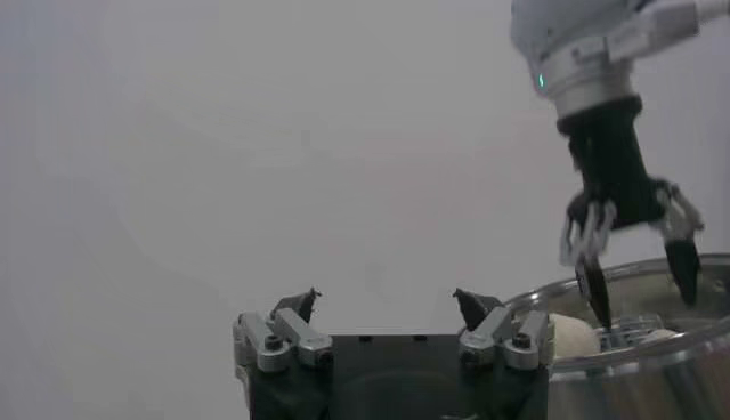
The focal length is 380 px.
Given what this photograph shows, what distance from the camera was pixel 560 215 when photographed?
70.1 centimetres

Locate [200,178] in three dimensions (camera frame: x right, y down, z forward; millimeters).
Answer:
(-288, -57, 645)

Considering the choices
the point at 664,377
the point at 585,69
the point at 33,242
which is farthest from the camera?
the point at 33,242

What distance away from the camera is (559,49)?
296 mm

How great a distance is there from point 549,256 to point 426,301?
0.246m

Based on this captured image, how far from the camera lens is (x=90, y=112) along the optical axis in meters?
0.638

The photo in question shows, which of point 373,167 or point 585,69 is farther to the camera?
point 373,167

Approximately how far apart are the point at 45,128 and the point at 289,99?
1.351ft

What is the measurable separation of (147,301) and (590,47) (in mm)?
689

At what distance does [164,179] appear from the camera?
0.639 meters

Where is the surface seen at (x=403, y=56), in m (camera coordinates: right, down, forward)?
(0.068, -0.291, 0.704)

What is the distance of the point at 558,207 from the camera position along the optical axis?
703mm

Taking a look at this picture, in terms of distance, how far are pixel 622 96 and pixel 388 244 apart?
1.431 feet

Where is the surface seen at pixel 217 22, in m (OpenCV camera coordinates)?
(-0.272, -0.343, 0.676)

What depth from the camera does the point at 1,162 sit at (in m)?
0.616

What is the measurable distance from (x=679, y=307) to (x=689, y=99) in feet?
1.864

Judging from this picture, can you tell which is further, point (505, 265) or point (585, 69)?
point (505, 265)

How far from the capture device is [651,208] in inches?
11.63

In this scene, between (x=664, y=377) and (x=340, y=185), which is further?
(x=340, y=185)

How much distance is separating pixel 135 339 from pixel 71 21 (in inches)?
22.10

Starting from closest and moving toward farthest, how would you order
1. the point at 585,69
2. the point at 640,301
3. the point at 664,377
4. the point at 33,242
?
the point at 664,377 → the point at 585,69 → the point at 640,301 → the point at 33,242

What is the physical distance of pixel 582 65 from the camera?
0.936ft

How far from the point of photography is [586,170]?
0.308 m
